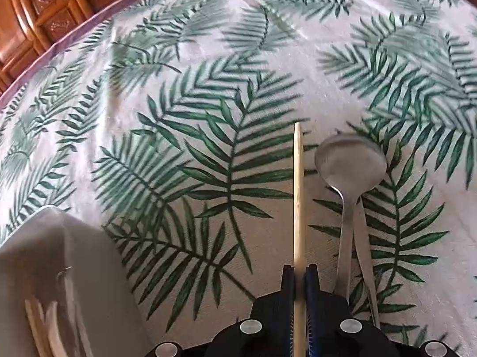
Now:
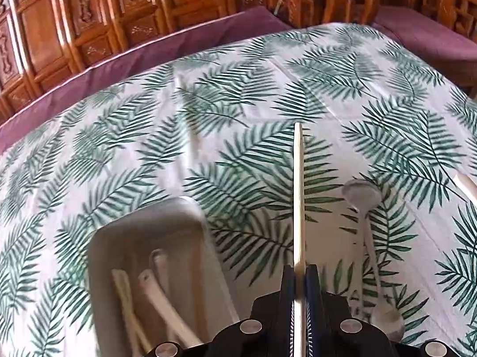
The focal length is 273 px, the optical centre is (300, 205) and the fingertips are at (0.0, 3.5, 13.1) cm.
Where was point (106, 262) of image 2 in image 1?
[13, 292]
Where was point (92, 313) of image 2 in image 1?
out of view
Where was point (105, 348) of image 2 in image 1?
out of view
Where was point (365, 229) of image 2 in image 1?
[357, 225]
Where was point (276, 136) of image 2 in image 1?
[217, 78]
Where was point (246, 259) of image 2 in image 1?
[161, 286]
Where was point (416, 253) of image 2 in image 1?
[446, 267]
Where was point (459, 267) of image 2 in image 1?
out of view
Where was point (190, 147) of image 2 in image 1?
[105, 115]
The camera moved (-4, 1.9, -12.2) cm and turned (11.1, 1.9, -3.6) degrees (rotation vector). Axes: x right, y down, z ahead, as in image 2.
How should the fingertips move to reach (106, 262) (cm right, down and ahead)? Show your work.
Same point in image 1: (13, 292)
Lens distortion: too large to triangulate
Depth ≈ 21.1 cm
Right of the camera ≈ -18.7 cm
Down from the camera ≈ 5.5 cm
Offset = (right, down, depth) - fingertips = (-18.7, 5.5, 21.1) - (0.0, 3.5, 13.1) = (-18.7, 2.0, 8.0) cm
Between the fingers? no
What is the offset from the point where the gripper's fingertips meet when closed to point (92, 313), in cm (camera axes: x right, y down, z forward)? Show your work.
Same point in image 1: out of view, so can't triangulate
Depth ≈ 15.8 cm
Right of the camera ≈ -16.6 cm
Down from the camera ≈ 8.6 cm
Offset = (right, down, depth) - fingertips = (-16.6, 8.6, 15.8) - (0.0, 3.5, 13.1) = (-16.6, 5.1, 2.7) cm
Between the fingers? no
